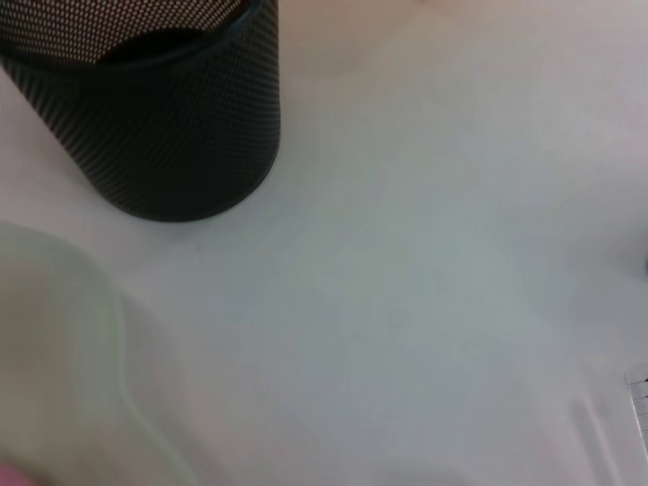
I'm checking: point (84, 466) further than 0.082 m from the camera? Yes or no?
yes
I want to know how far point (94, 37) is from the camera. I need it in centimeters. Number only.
22.9
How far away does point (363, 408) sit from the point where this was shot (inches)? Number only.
8.5
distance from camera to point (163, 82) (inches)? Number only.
5.7
